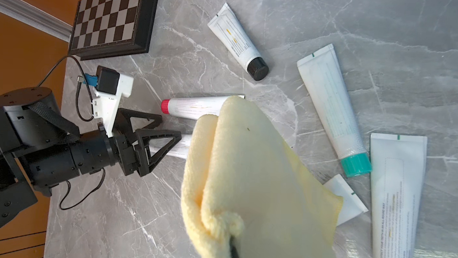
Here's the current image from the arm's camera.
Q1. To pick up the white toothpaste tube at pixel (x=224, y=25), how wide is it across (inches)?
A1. Approx. 1.4 inches

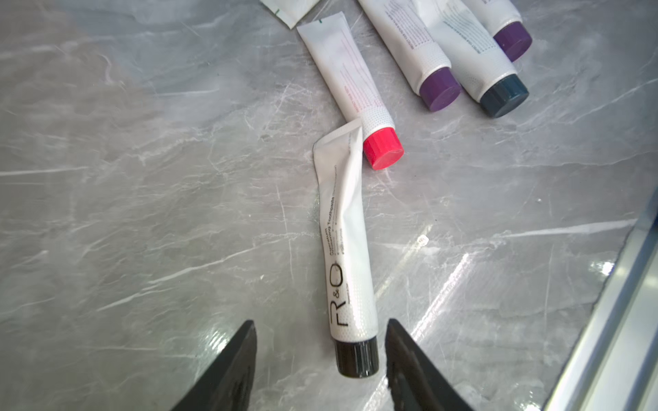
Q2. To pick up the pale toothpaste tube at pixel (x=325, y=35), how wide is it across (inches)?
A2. Approx. 1.4 inches

